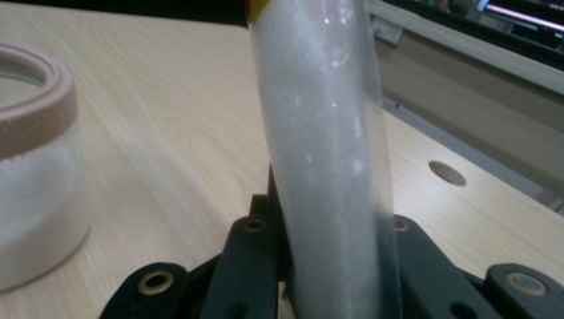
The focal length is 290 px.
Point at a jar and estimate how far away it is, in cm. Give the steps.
Position in the image: (44, 214)
Endpoints: (44, 55), (44, 271)
Size in the image = 271 - 55 = 216 px
True size: about 10.5 cm
Depth = focal length * true size / size in the image = 290 * 10.5 / 216 = 14.1 cm
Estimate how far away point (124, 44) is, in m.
0.40
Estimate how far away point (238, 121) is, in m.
0.32
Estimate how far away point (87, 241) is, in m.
0.17
